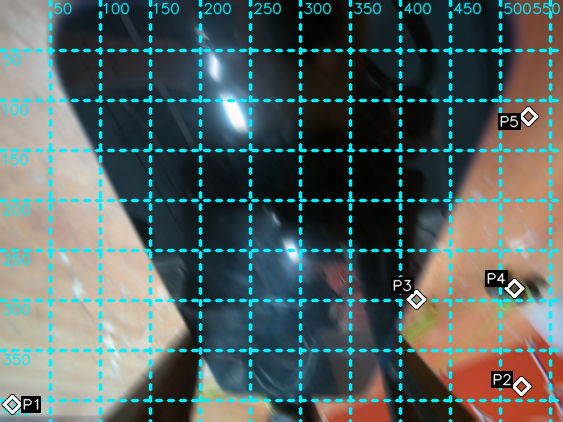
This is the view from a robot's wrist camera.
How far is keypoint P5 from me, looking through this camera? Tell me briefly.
Somewhere near 8.0 cm.
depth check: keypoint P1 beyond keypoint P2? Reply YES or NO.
NO
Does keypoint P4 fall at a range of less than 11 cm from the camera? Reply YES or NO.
NO
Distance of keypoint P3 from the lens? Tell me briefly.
17.7 cm from the camera.
